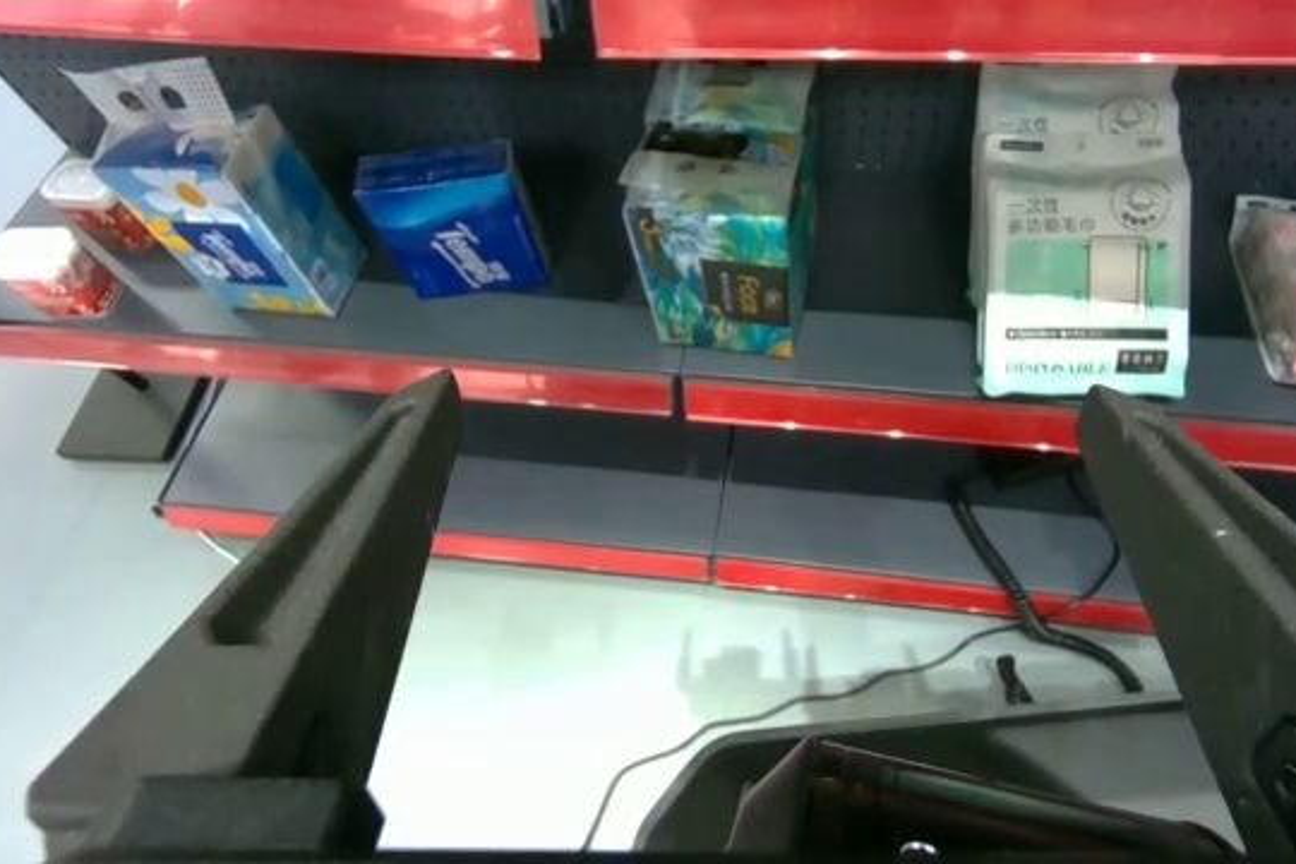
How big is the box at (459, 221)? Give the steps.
True size ≈ 14.6 cm
Edge pixels: (379, 231), (532, 213)
Size in pixels = √((532 − 379)² + (231 − 213)²) = 154 px
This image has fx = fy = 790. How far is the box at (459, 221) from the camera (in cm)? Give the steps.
Depth = focal length × true size / size in pixels = 790 × 14.6 / 154 = 74.9 cm
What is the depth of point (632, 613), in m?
1.180
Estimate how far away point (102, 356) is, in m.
0.892
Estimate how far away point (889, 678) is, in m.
1.112
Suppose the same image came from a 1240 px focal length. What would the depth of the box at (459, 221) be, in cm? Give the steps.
Depth = focal length × true size / size in pixels = 1240 × 14.6 / 154 = 117.6 cm
